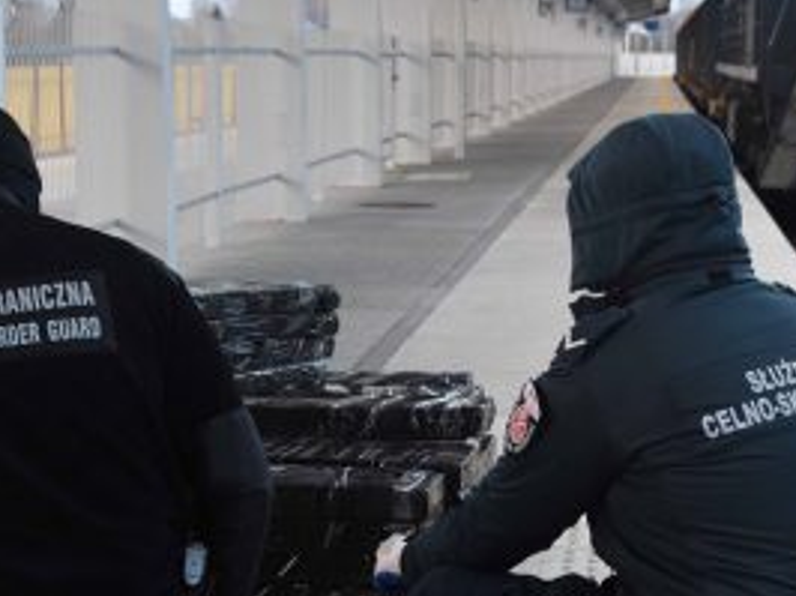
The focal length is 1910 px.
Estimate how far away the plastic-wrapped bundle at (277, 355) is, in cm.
541.0
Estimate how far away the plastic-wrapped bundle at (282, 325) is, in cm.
539.6
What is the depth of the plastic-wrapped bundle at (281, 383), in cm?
521.1
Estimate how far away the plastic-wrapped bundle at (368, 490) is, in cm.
420.7
